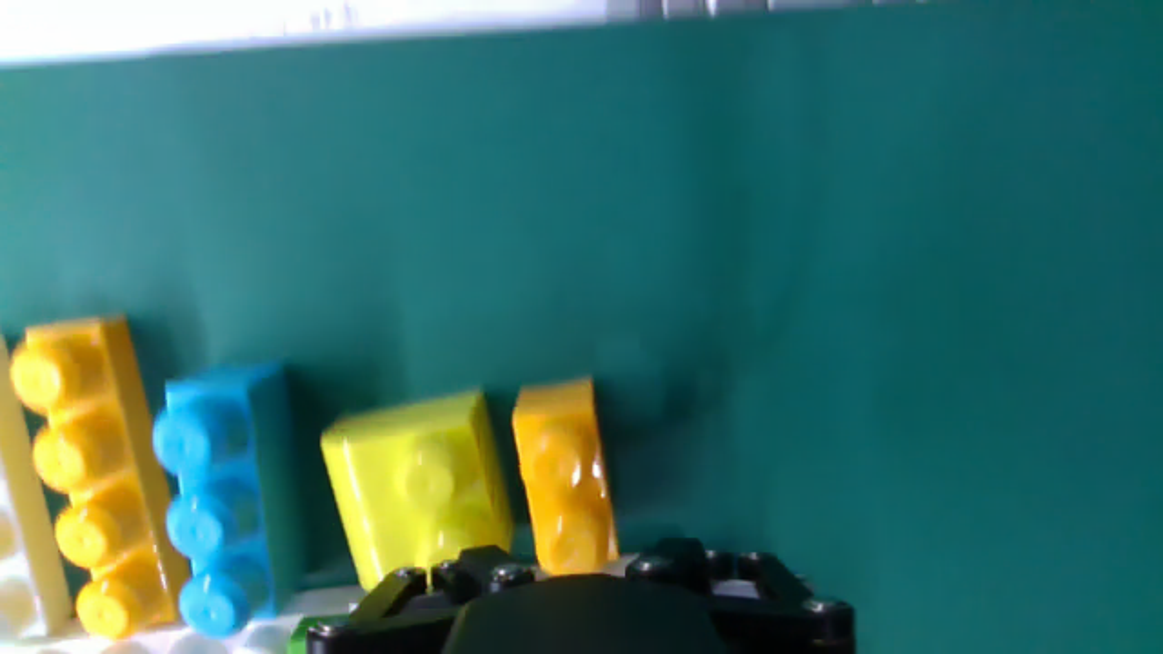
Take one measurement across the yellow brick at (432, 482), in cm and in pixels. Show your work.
Real size ≈ 6.4 cm
Edge pixels: (339, 508), (499, 465)
Size in pixels = √((499 − 339)² + (508 − 465)²) = 166 px
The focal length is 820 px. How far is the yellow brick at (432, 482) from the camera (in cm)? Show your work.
Distance = focal length × real size / size in pixels = 820 × 6.4 / 166 = 31.6 cm
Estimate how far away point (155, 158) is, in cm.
33.1
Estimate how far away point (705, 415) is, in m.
0.349
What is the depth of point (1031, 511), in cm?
35.5
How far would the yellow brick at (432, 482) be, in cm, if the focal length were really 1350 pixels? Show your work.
Distance = focal length × real size / size in pixels = 1350 × 6.4 / 166 = 52.0 cm
